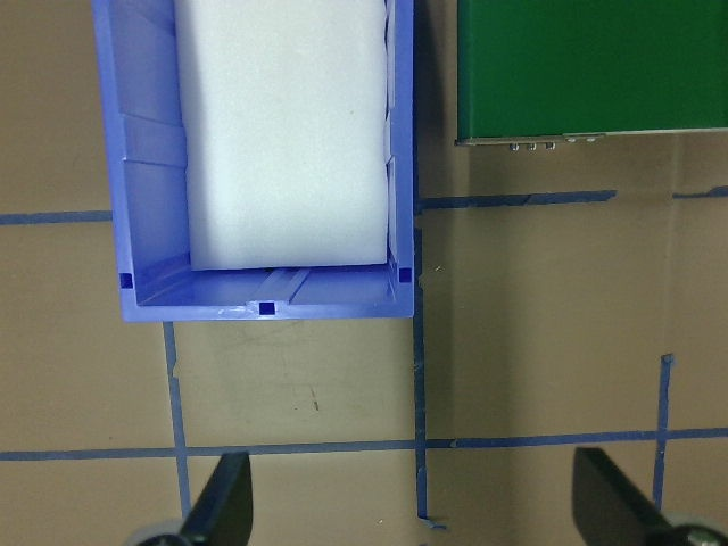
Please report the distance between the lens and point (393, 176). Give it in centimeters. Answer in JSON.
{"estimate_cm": 36.9}
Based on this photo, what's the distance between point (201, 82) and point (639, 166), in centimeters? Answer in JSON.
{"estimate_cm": 38.9}
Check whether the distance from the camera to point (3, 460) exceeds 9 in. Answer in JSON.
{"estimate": true}
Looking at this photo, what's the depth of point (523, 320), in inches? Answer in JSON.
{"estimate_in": 19.7}
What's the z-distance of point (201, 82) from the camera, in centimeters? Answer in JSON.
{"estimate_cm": 43.4}
